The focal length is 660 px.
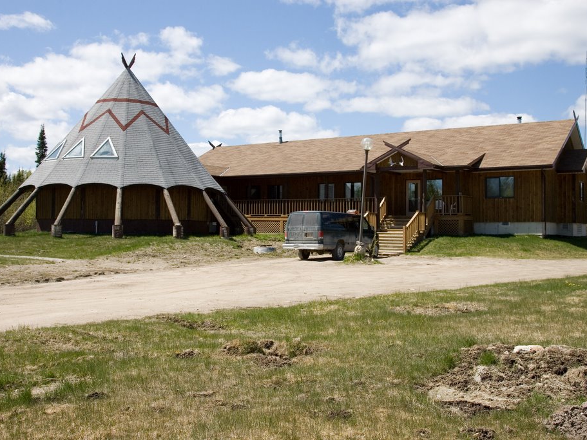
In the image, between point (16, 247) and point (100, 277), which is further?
point (16, 247)

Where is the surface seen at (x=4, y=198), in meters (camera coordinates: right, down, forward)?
(-24.31, -1.79, 55.76)

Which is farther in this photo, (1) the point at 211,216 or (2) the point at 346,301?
(1) the point at 211,216

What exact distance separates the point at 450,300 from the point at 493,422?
25.8ft

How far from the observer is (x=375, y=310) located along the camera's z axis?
500 inches

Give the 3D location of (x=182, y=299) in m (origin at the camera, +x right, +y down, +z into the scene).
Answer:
(-2.55, 1.82, 15.09)

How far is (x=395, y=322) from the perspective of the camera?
36.8ft

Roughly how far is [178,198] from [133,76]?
9443 millimetres

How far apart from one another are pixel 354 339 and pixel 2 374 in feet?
15.7

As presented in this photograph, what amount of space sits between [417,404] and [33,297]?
465 inches

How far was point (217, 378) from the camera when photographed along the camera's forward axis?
7627 millimetres

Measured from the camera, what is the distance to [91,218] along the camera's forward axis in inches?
1445

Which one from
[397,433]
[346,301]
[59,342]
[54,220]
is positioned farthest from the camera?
[54,220]

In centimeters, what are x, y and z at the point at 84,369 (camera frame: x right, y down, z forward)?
(-252, 180, 798)

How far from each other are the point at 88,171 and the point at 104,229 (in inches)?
131

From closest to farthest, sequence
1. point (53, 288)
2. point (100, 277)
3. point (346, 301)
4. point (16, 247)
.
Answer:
point (346, 301) < point (53, 288) < point (100, 277) < point (16, 247)

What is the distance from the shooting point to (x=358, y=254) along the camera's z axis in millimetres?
26543

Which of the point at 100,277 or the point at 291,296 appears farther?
the point at 100,277

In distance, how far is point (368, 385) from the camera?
23.8 ft

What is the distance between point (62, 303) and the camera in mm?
14448

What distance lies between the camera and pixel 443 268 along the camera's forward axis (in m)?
23.8

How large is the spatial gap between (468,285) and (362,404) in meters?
11.7

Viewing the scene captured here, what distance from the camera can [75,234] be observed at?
34.5 meters
